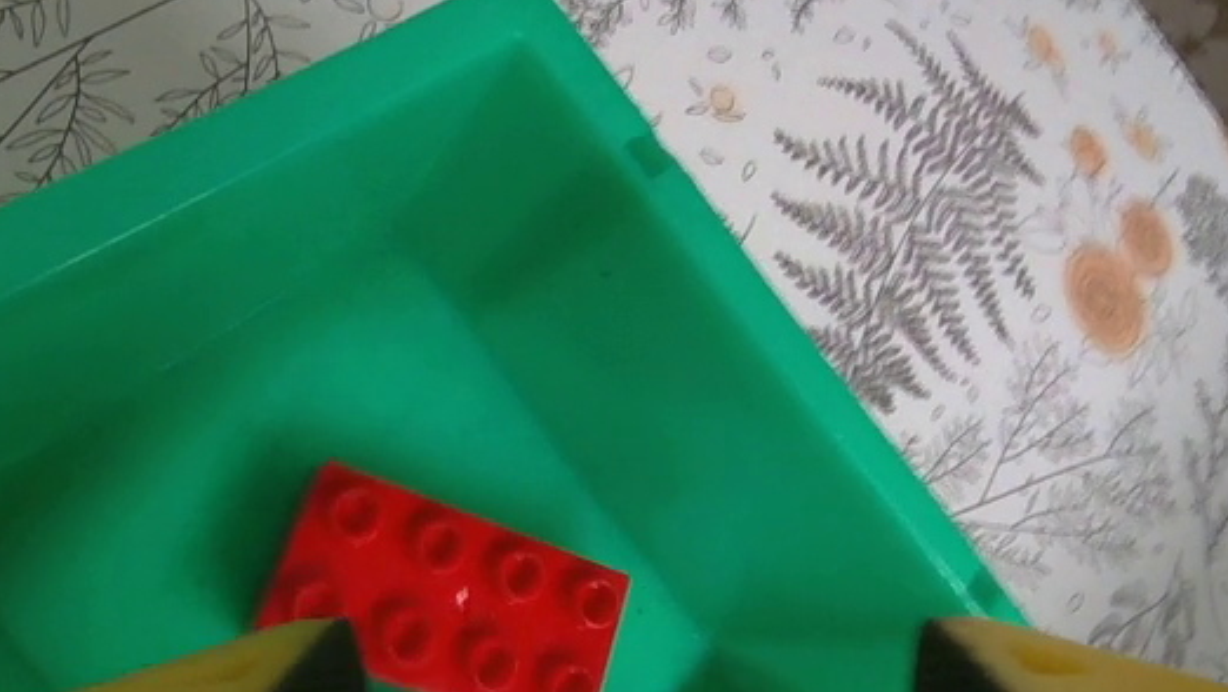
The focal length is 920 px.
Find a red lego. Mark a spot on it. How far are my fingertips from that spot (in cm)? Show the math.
Where the fingertips would meet: at (637, 661), depth ~ 9.4 cm
Red lego: at (474, 613), depth ~ 16.3 cm
Ahead = object depth - fingertip depth = 16.3 - 9.4 = 6.9 cm
Right of the fingertips ~ -2.8 cm
Down from the fingertips ~ 1.7 cm
Straight-line distance = sqrt(ahead**2 + right**2 + down**2) = sqrt(6.9**2 + (-2.8)**2 + 1.7**2) = 7.6 cm
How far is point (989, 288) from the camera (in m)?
0.288
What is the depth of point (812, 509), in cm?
15.3
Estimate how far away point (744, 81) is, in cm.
26.3
